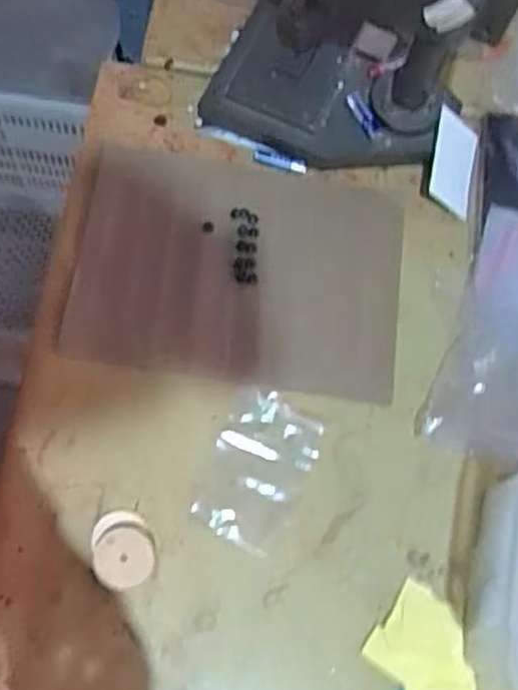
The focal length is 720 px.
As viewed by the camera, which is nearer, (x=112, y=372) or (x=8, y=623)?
(x=8, y=623)

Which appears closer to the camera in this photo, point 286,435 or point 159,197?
point 286,435

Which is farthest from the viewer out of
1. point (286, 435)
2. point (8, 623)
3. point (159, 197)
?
point (159, 197)

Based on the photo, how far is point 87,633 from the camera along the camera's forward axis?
1.692 ft

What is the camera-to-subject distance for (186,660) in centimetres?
51.7

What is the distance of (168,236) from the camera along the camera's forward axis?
24.91 inches

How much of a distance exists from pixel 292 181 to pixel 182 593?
0.375 metres

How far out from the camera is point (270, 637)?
0.529 metres

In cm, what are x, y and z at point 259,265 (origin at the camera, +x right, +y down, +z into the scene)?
(0.0, -7.1, 63.4)

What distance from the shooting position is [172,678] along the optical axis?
0.513 m

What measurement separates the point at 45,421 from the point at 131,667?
193 mm

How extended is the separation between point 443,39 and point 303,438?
1.099 ft

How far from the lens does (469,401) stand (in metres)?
0.596

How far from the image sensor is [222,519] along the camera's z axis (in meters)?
0.556

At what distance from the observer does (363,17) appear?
68.4 centimetres

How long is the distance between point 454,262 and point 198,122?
272 mm

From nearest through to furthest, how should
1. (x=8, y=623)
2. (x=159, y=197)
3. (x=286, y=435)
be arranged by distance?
(x=8, y=623), (x=286, y=435), (x=159, y=197)

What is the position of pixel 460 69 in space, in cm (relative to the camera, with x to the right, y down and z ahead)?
(20.5, -28.1, 73.3)

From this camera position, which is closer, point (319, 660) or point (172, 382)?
point (319, 660)

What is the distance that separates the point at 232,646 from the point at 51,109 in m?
0.984

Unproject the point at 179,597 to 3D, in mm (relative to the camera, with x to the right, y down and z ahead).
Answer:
(-59, 187, 532)

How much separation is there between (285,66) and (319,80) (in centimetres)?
3.5

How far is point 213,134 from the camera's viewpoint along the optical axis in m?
0.674
